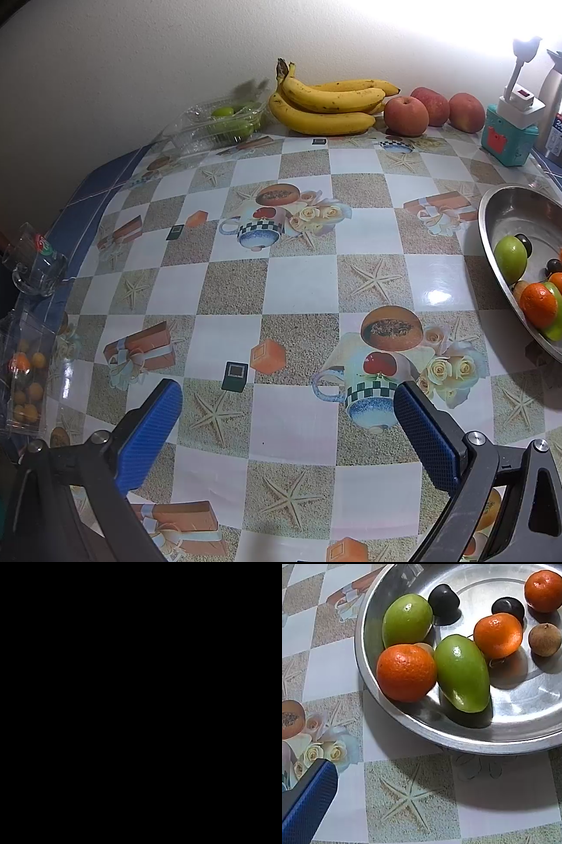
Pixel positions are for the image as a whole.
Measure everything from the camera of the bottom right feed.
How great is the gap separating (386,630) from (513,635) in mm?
99

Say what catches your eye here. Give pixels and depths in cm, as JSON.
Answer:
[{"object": "brown longan", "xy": [545, 639], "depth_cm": 17.9}]

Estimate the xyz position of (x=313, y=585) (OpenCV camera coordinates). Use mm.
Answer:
(-144, -149, 311)

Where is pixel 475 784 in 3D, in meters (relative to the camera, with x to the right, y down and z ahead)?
(0.034, 0.055, 0.177)

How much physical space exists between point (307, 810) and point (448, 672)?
0.124m

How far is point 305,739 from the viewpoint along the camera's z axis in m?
0.228

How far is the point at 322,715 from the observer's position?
0.232 m

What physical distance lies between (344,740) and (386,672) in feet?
0.258

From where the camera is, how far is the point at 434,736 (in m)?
0.164

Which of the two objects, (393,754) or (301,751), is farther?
(301,751)

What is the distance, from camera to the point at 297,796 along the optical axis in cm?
8.5

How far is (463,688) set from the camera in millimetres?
176

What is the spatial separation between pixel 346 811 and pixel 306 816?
117 mm

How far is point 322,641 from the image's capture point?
0.880 ft

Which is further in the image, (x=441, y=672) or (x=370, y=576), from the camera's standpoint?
(x=370, y=576)

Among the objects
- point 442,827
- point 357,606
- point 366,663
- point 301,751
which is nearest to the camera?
point 442,827

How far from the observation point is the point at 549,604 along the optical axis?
0.191 meters

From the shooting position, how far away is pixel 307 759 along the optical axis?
220 mm
